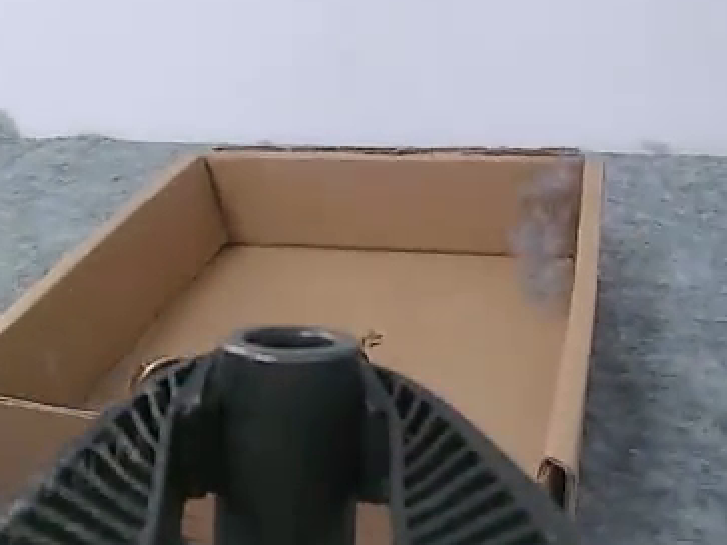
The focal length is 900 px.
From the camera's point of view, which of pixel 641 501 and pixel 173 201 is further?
pixel 173 201

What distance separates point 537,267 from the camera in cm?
29.4

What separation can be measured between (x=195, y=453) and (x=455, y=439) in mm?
31

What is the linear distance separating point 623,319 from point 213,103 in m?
0.258

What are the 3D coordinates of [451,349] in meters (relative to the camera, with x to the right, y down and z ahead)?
(0.027, 0.023, 0.276)

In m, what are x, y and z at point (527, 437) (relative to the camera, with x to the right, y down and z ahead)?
(0.042, 0.042, 0.238)

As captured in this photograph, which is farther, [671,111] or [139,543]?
[671,111]

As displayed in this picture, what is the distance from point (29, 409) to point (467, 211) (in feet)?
0.543

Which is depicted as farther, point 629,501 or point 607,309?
point 607,309

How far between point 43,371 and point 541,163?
0.168m

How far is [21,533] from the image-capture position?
8.5 cm

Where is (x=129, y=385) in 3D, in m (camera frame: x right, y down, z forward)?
(-0.070, 0.034, 0.271)

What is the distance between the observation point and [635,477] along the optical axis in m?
0.226

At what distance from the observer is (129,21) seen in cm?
45.3

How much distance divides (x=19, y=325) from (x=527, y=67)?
26.1 centimetres

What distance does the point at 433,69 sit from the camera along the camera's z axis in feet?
1.383

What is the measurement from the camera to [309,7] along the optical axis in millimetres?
423

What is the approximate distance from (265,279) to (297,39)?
6.24 inches

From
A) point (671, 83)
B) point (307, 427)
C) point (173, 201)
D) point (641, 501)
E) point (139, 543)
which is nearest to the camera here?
point (139, 543)

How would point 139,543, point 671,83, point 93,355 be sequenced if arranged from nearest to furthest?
1. point 139,543
2. point 93,355
3. point 671,83

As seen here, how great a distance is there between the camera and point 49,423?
0.207m

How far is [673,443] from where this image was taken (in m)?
0.236

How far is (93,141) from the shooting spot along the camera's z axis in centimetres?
49.3
